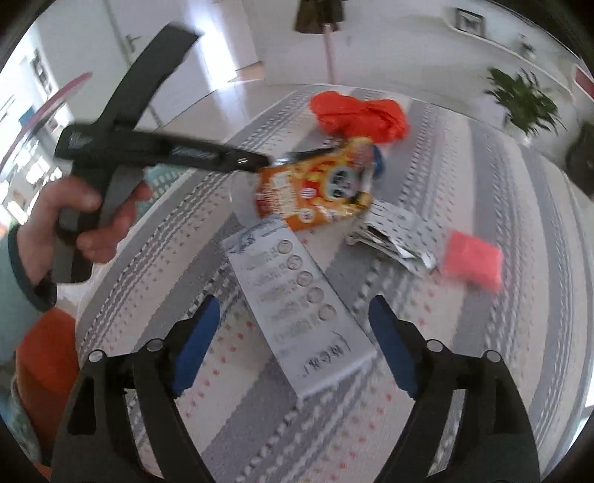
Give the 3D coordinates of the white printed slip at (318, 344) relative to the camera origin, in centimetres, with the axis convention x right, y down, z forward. (1.3, 6.1, 12.6)
